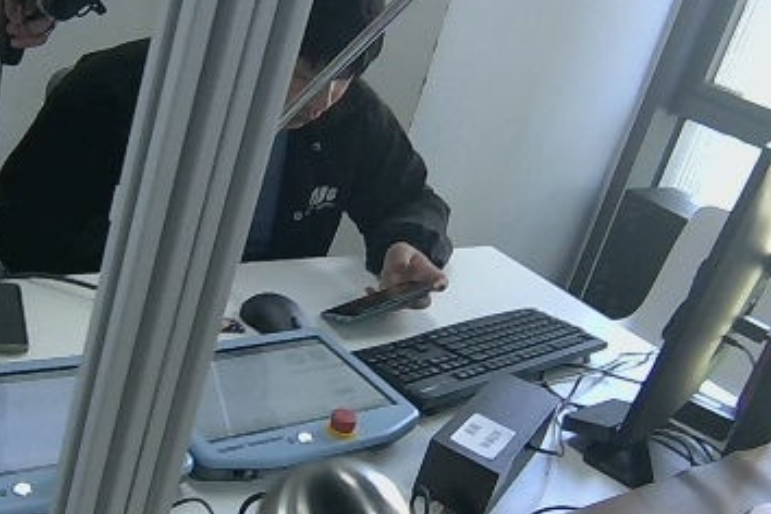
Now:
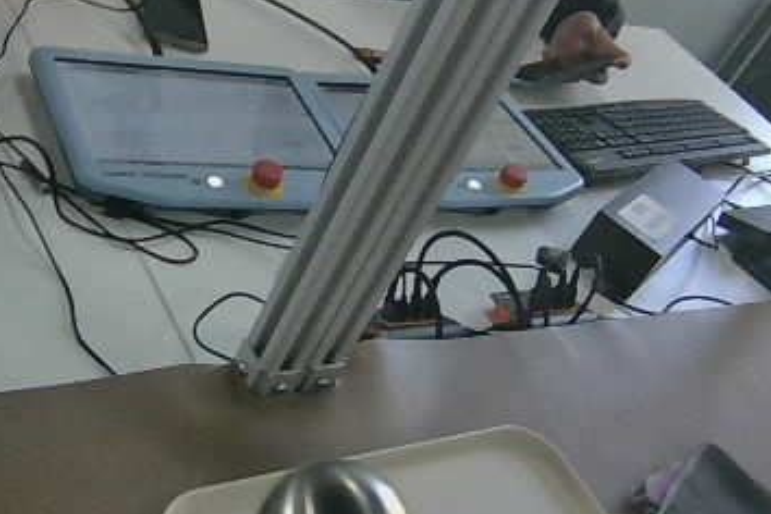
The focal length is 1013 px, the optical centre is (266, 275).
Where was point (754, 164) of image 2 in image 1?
[595, 360]
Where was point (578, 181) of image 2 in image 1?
[412, 413]
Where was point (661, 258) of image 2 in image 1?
[501, 476]
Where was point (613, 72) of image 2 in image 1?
[435, 296]
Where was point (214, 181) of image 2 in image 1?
[22, 489]
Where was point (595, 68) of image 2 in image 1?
[418, 295]
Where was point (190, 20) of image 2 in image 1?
[10, 322]
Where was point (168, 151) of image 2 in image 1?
out of view
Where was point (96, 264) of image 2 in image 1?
out of view
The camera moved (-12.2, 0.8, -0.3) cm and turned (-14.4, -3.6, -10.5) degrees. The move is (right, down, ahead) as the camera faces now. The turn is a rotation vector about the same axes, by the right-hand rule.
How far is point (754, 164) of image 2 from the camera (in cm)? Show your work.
In image 1: (595, 360)
Lens distortion: small
Without the rotation = (595, 360) rotated by (14.4, 3.6, 10.5) degrees = (670, 171)
Disparity in x = 670 − 754 = -84 px
Pixels from centre = 670 − 266 = 404 px
Depth = (focal length × move right − pixels from centre × move ahead) ÷ disparity = (1013 × (-12.2) − 404 × (-0.3)) ÷ (-84) = (-12358.6 − (-121.2)) ÷ (-84) = -12237.4 ÷ (-84) = 145.7 cm
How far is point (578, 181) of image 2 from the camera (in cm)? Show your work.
In image 1: (412, 413)
Lens distortion: small
Without the rotation = (412, 413) rotated by (14.4, 3.6, 10.5) degrees = (472, 189)
Disparity in x = 472 − 578 = -106 px
Pixels from centre = 472 − 266 = 206 px
Depth = (focal length × move right − pixels from centre × move ahead) ÷ disparity = (1013 × (-12.2) − 206 × (-0.3)) ÷ (-106) = (-12358.6 − (-61.8)) ÷ (-106) = -12296.8 ÷ (-106) = 116.0 cm
